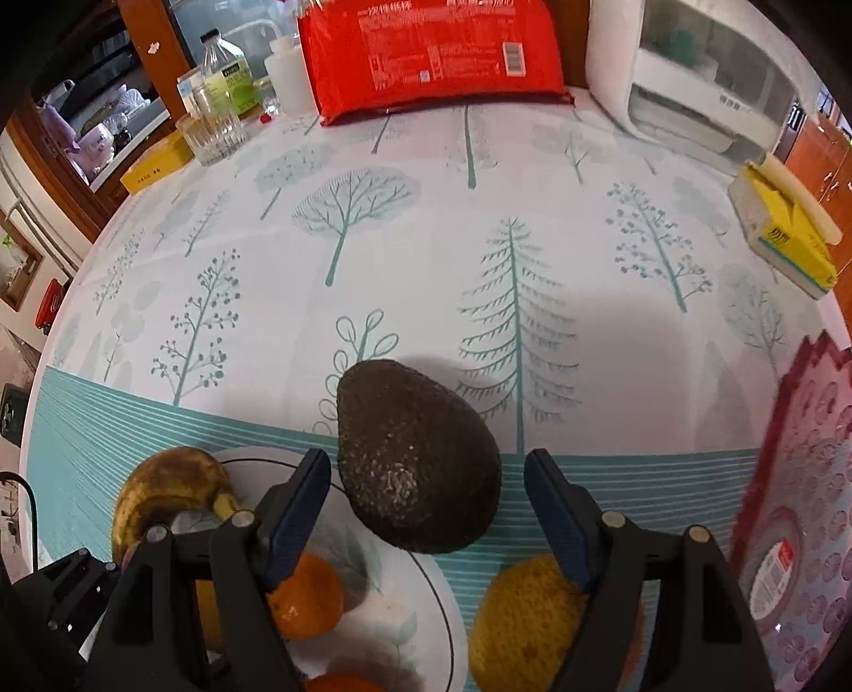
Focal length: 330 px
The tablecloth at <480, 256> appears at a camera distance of eighteen centimetres.
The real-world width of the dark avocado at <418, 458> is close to five centimetres.
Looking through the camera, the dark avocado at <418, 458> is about nine centimetres away.
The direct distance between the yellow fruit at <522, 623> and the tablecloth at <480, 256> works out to eighteen centimetres.
